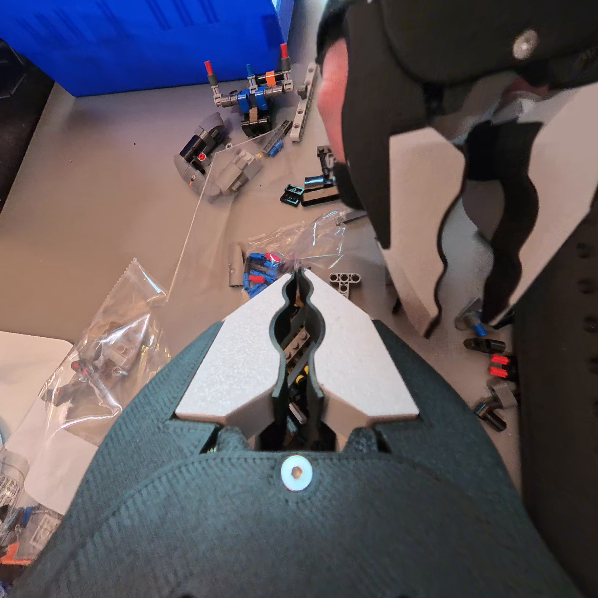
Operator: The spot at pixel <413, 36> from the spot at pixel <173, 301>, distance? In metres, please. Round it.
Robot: approx 0.22 metres
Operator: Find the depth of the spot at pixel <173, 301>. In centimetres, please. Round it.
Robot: 22 centimetres, roughly.
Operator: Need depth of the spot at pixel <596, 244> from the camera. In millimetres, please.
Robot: The depth is 145 millimetres.
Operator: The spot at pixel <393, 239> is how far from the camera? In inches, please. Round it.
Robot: About 4 inches from the camera.
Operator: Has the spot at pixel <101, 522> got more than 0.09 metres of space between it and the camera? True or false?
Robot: false
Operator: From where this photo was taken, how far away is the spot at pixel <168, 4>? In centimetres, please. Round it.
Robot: Maybe 21 centimetres.
